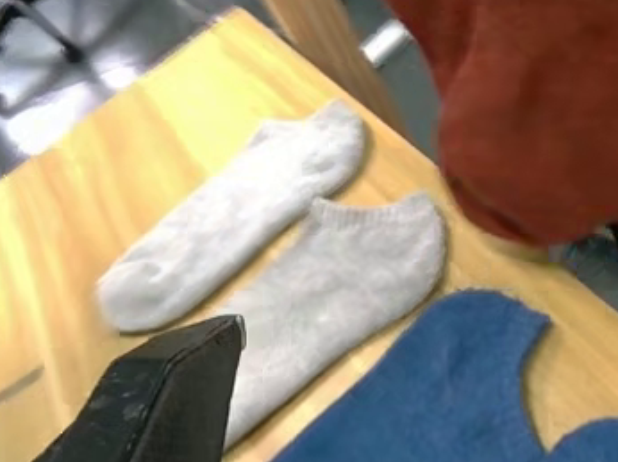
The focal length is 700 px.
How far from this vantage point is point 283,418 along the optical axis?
0.32 meters

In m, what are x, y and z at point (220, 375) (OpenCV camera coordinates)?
(-0.012, 0.020, 0.096)

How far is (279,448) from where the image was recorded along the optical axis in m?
0.31

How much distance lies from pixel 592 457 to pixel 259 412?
0.15 metres

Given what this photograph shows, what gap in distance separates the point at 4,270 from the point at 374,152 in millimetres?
275

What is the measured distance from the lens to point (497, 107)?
24.6cm

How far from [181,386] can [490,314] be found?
0.765ft

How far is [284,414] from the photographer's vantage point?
324mm

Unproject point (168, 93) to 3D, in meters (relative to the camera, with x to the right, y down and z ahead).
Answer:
(-0.106, -0.105, 0.560)

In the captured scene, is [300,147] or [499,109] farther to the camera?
[300,147]

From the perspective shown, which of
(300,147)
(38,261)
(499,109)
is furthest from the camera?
(38,261)

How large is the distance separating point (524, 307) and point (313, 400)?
106mm

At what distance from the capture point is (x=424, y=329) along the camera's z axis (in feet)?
1.01

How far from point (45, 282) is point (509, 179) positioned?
0.33 meters

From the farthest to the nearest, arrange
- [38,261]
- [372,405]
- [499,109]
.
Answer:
[38,261]
[372,405]
[499,109]

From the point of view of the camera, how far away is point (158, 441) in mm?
73

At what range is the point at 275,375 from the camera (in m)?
0.33

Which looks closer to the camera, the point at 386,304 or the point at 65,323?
the point at 386,304

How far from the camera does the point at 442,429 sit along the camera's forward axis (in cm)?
27.5

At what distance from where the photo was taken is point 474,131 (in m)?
0.26

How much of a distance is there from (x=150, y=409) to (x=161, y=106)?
1.646 feet

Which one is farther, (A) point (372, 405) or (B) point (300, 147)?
(B) point (300, 147)

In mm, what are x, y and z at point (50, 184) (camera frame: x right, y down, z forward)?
(-191, -33, 552)
